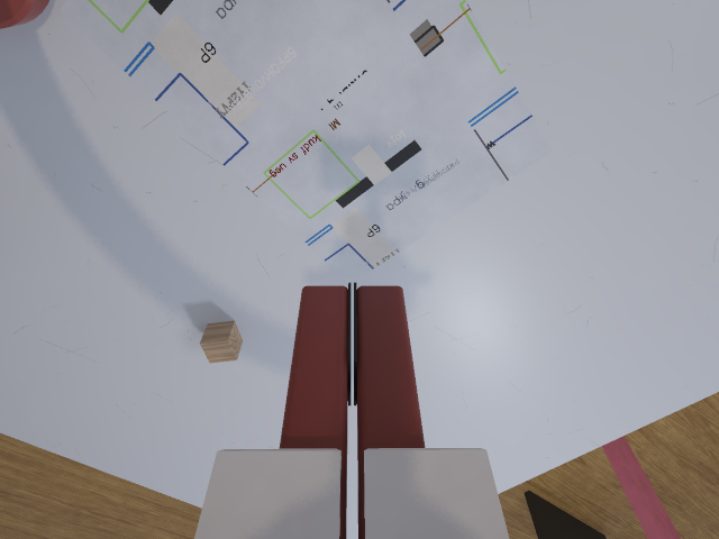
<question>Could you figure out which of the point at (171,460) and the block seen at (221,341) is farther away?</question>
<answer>point at (171,460)</answer>
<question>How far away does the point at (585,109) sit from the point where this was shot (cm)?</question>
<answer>32.8</answer>
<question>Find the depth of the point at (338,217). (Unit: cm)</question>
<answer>38.1</answer>
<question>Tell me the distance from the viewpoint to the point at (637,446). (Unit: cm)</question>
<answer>215.4</answer>
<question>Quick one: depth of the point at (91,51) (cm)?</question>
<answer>30.4</answer>
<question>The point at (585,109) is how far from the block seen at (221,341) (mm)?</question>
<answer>373</answer>
